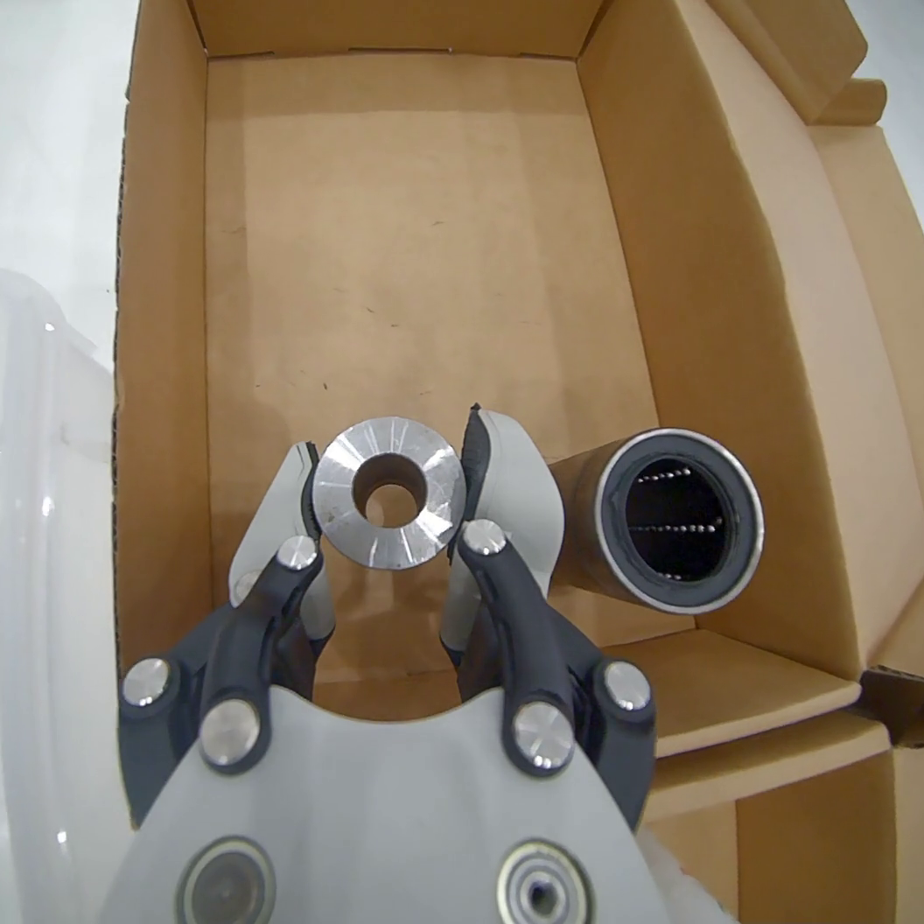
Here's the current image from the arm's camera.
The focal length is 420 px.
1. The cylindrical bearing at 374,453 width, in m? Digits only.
0.038
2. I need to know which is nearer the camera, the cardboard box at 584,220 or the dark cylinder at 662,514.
dark cylinder
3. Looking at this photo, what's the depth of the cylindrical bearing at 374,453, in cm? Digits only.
10.8
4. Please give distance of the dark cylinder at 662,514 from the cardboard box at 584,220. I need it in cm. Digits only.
15.4
